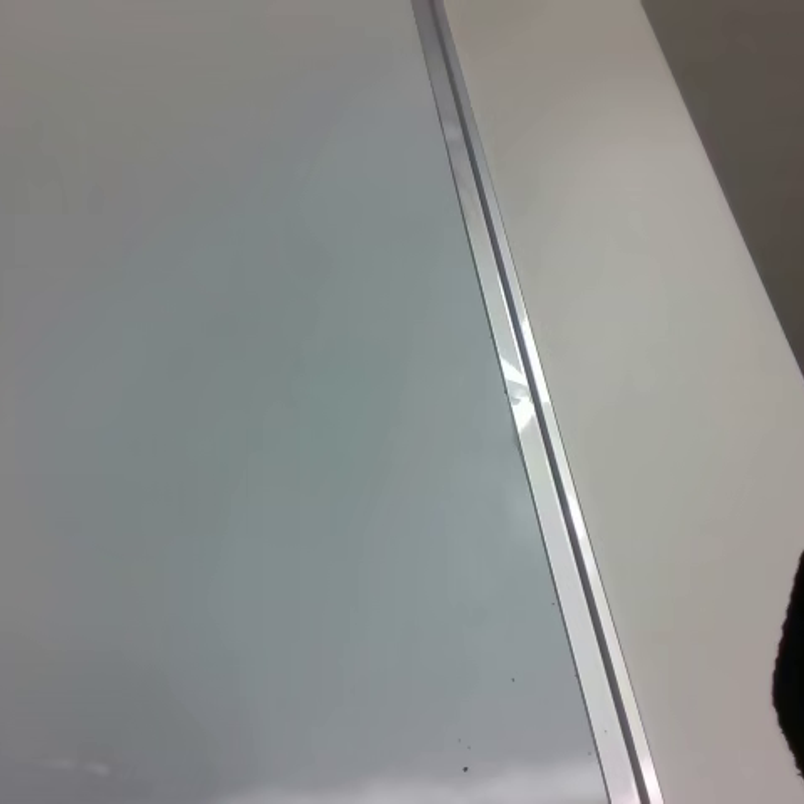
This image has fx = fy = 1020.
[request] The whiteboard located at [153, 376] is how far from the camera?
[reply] 44.4 centimeters
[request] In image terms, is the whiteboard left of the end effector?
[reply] Yes
